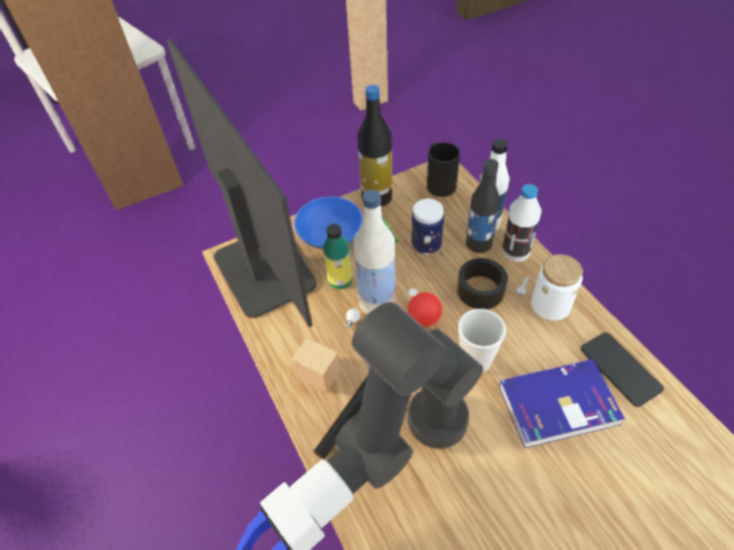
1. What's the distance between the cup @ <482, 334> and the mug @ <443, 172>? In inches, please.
17.0in.
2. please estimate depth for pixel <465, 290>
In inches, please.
46.3in.
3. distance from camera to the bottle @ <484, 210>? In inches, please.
46.8in.
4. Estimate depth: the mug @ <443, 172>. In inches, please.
53.1in.
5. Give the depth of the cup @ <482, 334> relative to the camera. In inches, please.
43.4in.
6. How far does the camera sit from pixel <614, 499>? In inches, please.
37.2in.
